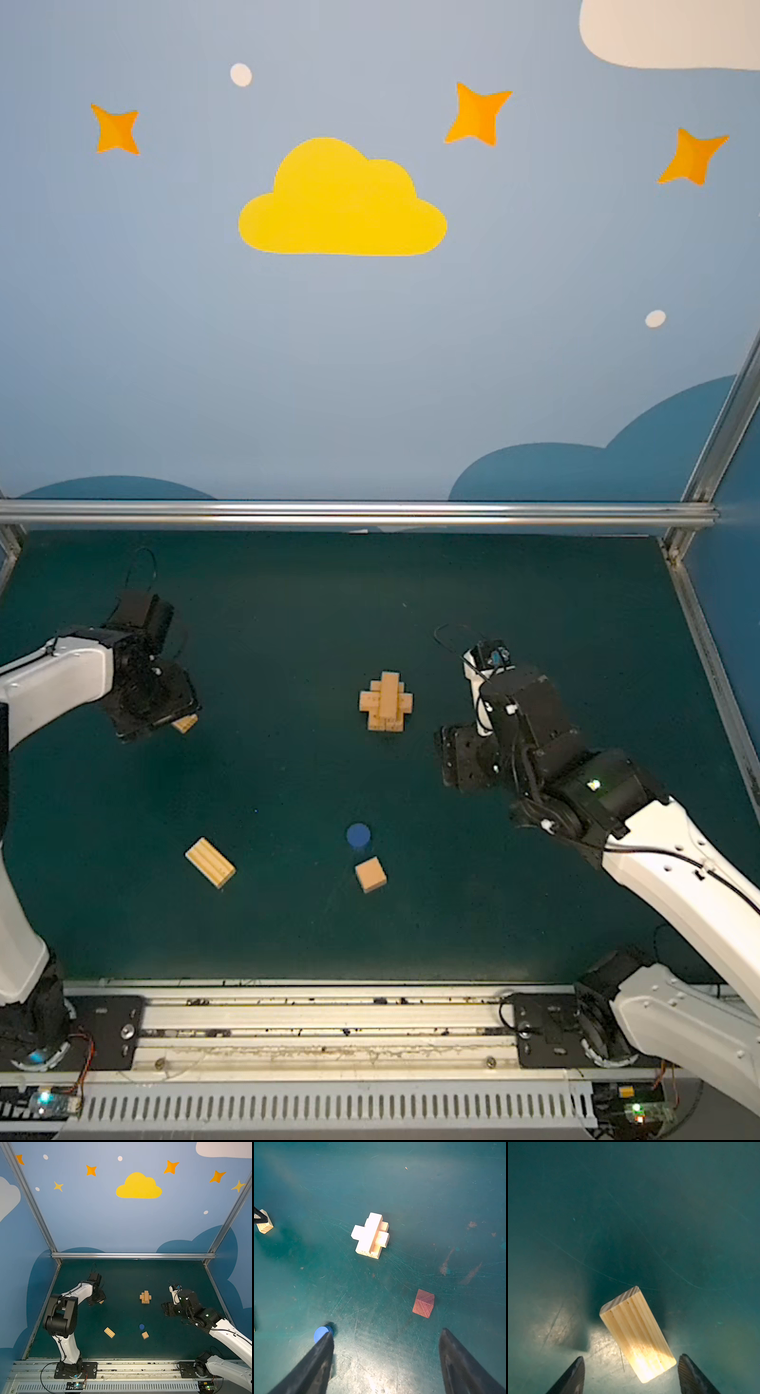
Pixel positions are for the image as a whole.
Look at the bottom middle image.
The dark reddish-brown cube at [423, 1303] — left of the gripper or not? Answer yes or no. no
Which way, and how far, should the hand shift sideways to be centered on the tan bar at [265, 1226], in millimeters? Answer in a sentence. The sideways correction needed to align the end effector with the tan bar at [265, 1226] is 284 millimeters to the left.
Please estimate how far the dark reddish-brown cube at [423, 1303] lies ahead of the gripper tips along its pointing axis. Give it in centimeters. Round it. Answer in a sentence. Along the gripper's pointing direction, the dark reddish-brown cube at [423, 1303] lies ahead of the fingertips by 12 centimeters.
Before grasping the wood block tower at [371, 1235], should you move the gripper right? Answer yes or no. no
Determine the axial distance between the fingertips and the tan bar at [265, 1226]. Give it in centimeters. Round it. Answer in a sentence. Moving straight along its axis, the tool tip reaches the level of the tan bar at [265, 1226] after 29 centimeters.
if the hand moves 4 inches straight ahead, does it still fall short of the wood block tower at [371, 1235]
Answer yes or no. yes
